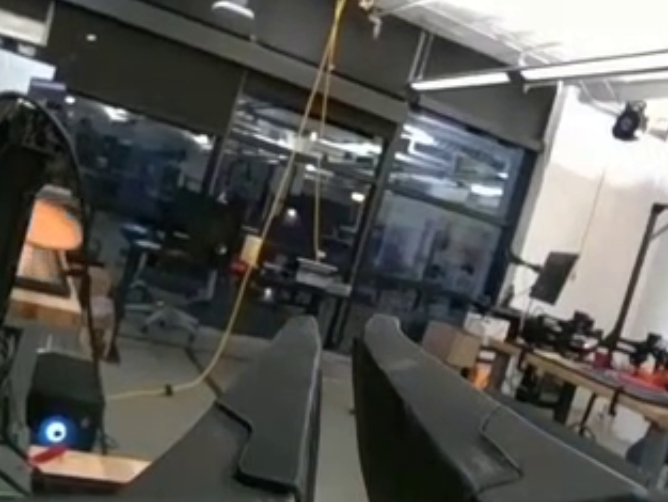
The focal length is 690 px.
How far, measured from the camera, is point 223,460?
64 millimetres

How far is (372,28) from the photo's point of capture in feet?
12.539

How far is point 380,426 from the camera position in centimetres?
8.8

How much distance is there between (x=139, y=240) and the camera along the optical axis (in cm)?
351.1

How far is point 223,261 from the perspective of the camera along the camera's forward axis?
3.751m

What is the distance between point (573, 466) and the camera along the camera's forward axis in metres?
0.065

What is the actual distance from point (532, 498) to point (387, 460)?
30 millimetres

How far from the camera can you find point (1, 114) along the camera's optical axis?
556 millimetres

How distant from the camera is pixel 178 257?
142.91 inches

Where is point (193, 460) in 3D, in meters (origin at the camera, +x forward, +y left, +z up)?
(0.063, 0.013, -0.019)

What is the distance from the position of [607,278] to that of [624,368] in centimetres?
69.0

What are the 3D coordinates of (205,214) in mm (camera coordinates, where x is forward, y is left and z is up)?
(3647, 679, 192)

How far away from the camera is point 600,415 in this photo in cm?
349.8

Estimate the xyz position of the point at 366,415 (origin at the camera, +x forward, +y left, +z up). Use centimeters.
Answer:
(9.5, -0.4, -2.2)
